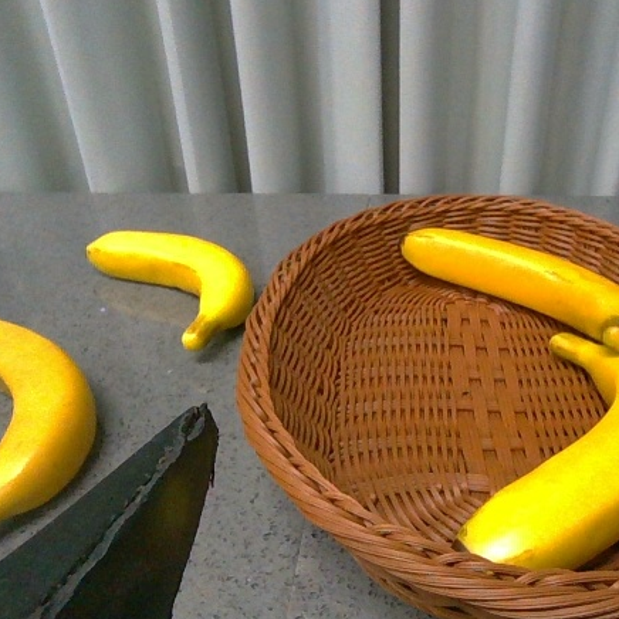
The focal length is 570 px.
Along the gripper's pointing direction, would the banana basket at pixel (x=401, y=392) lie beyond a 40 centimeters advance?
no
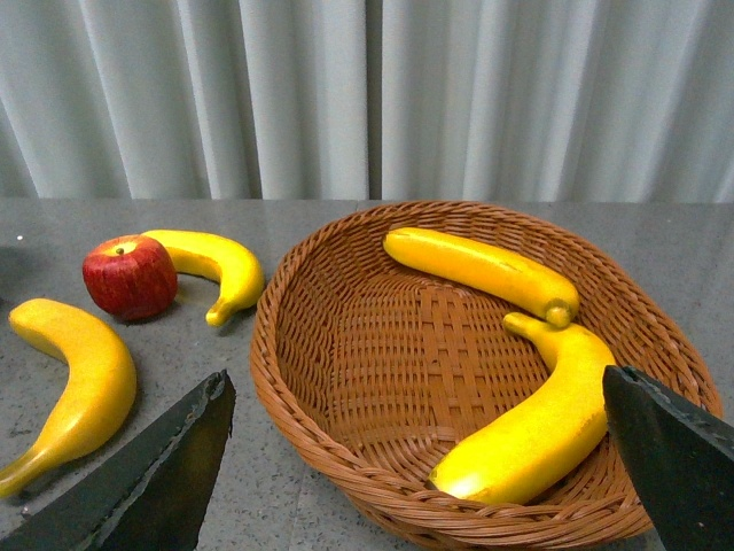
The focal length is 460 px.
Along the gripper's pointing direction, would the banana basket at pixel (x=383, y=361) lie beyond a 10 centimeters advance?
yes
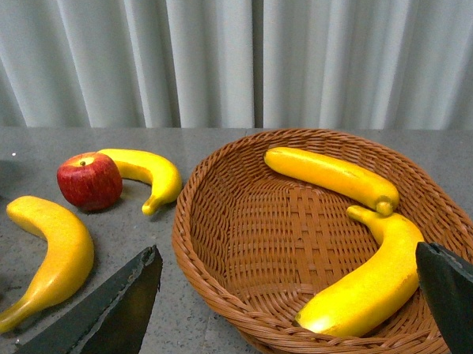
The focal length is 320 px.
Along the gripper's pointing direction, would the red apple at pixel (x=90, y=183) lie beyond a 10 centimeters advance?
yes
